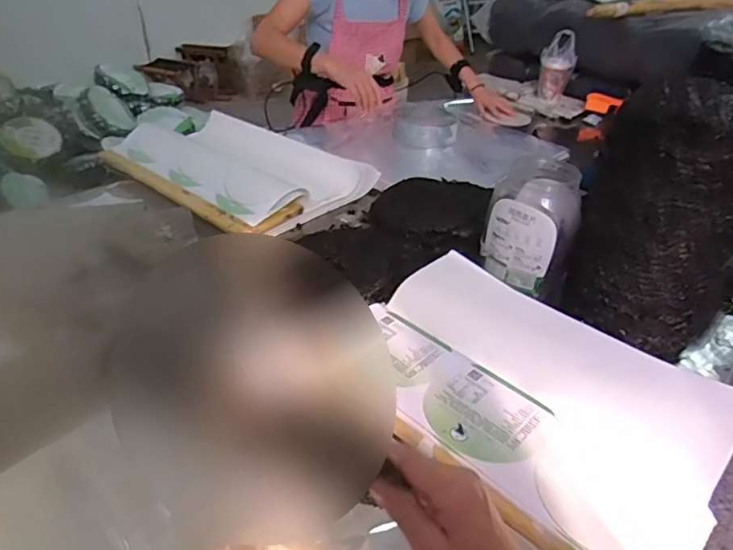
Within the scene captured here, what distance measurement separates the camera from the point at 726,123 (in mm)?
589

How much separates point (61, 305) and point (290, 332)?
14.38 inches

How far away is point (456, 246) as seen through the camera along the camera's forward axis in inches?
38.51

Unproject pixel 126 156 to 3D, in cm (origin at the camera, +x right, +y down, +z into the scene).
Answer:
(-51.5, -25.6, 121.9)

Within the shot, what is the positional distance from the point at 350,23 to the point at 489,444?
1251mm

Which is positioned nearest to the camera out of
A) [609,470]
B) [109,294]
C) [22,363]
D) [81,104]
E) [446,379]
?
[609,470]

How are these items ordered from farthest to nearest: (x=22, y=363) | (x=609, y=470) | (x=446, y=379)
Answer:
(x=22, y=363) → (x=446, y=379) → (x=609, y=470)

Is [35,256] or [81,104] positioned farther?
[81,104]

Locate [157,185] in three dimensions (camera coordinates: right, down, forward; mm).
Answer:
(-425, -184, 1152)

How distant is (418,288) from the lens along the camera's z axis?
864 mm

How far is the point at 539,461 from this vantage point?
1.951 feet

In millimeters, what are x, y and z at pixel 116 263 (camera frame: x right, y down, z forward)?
(-420, -19, 955)

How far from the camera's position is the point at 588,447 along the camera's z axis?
2.041 ft

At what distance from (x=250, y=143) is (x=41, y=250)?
1.467 feet

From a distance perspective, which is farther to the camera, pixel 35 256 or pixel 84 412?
pixel 35 256

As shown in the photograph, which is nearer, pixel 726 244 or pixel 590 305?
pixel 726 244

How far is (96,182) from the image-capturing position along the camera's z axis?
163.9 centimetres

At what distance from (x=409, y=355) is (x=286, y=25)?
38.78 inches

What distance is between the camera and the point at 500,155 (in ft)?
4.774

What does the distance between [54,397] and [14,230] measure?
44.9 centimetres

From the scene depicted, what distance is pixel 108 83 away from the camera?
1.749 meters

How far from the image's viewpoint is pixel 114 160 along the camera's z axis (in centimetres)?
120.7

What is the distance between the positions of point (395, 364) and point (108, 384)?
15.37 inches
